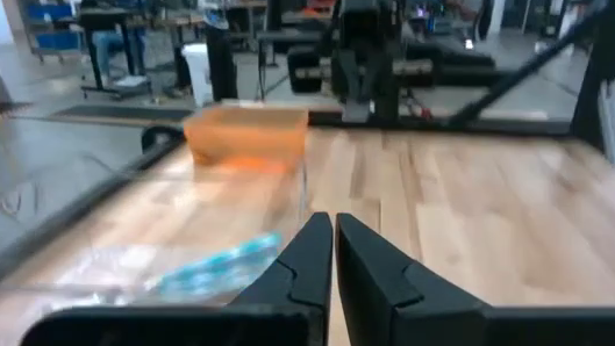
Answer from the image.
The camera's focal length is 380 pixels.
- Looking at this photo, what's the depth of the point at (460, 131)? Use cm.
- Depth: 73.7 cm.
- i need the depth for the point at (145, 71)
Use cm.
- It's 484.7 cm away.
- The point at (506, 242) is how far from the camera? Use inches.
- The camera is 16.5 in from the point at (506, 242).
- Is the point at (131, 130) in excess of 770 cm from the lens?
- no
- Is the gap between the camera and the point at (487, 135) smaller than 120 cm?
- yes
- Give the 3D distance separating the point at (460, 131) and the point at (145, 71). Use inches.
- They're about 194.3 in apart.
